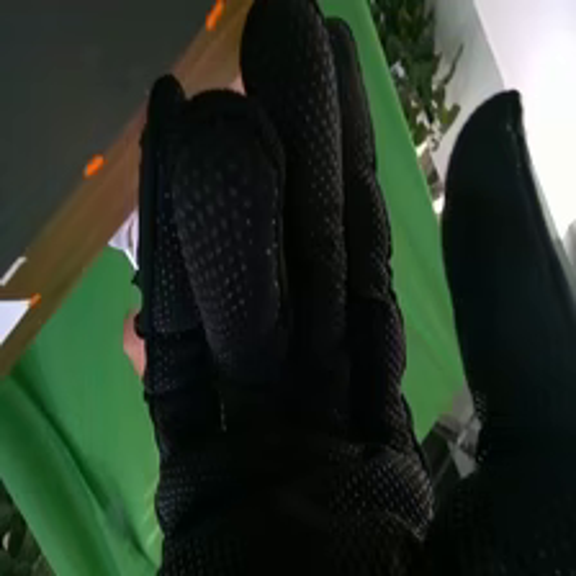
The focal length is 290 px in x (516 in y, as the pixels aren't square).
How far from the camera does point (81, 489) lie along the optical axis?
47.99 inches

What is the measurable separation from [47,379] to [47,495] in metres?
0.257

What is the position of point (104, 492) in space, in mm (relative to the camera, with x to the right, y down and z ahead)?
(-790, 492, 1218)

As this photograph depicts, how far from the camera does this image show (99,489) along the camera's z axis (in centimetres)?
121.4

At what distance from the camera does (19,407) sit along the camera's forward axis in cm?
114.8

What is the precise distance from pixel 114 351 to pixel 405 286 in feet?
4.076

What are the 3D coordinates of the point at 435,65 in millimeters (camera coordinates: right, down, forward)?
(1125, -962, 2238)

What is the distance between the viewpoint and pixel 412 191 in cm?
128.9

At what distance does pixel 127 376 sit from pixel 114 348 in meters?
0.084

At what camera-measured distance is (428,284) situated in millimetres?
1286

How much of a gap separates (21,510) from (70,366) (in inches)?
12.95

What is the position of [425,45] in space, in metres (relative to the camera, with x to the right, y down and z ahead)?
(1.041, -1.047, 2.228)

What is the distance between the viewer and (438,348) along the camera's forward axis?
1.283 m

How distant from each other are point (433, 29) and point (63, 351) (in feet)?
8.573

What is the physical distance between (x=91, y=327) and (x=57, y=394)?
207mm

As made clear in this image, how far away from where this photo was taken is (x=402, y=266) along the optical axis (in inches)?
49.91

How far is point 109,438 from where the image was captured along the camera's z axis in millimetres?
1212

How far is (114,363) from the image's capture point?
3.943ft
